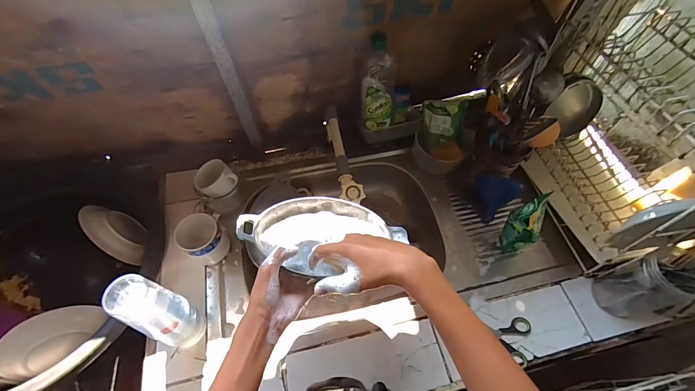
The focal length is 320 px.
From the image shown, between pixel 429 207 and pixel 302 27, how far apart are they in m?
0.495

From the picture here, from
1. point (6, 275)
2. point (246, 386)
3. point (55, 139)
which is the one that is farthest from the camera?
point (55, 139)

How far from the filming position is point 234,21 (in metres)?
0.580

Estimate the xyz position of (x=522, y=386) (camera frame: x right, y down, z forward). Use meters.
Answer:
(0.176, 0.192, 0.323)

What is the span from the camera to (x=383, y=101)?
0.764m

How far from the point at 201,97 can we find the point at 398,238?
0.535m

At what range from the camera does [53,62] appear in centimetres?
57.6

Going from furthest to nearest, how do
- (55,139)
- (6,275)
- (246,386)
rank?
(55,139) > (6,275) > (246,386)

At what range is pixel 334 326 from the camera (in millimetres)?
650

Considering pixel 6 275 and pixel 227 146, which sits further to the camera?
pixel 227 146

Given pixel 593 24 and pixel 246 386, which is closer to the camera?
pixel 246 386

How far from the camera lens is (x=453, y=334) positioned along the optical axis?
1.152ft

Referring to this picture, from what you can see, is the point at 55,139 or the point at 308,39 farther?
the point at 55,139

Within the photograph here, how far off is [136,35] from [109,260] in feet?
1.548

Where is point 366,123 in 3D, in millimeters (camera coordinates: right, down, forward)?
(48, -184, 819)

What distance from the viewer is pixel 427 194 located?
81.3 centimetres

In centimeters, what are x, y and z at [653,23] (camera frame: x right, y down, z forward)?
(61.5, -34.6, 64.6)

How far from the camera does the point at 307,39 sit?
658mm

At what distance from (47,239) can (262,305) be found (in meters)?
0.582

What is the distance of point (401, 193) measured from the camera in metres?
0.885

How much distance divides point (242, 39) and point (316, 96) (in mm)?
227

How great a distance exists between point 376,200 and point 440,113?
31.2 cm

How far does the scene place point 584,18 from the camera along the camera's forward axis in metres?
0.685
